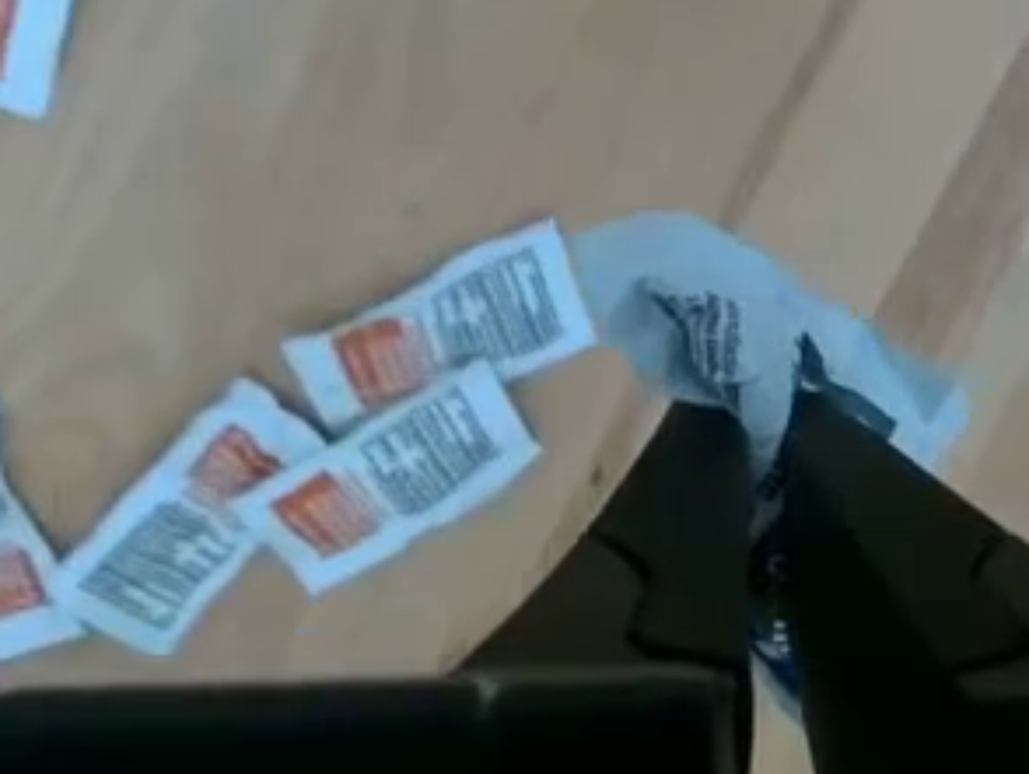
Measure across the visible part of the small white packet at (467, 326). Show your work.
Real size: about 6.1 cm
Edge pixels: (311, 396), (576, 278)
Size in the image = sqrt((576 - 311)^2 + (396 - 278)^2) = 290 px
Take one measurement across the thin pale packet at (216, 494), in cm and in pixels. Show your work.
Real size: about 6.3 cm
Edge pixels: (98, 628), (288, 413)
Size in the image = sqrt((288 - 98)^2 + (628 - 413)^2) = 287 px
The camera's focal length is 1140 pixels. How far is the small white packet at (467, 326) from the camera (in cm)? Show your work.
Distance from the camera = focal length * real size / size in the image = 1140 * 6.1 / 290 = 24.0 cm
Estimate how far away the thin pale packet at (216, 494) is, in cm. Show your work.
Distance from the camera = focal length * real size / size in the image = 1140 * 6.3 / 287 = 25.0 cm
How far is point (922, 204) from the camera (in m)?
0.262
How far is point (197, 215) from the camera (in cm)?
22.5
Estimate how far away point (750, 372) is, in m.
0.103
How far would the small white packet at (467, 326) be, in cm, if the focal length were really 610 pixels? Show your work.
Distance from the camera = focal length * real size / size in the image = 610 * 6.1 / 290 = 12.8 cm
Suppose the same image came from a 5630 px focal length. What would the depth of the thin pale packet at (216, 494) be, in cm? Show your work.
Distance from the camera = focal length * real size / size in the image = 5630 * 6.3 / 287 = 123.6 cm
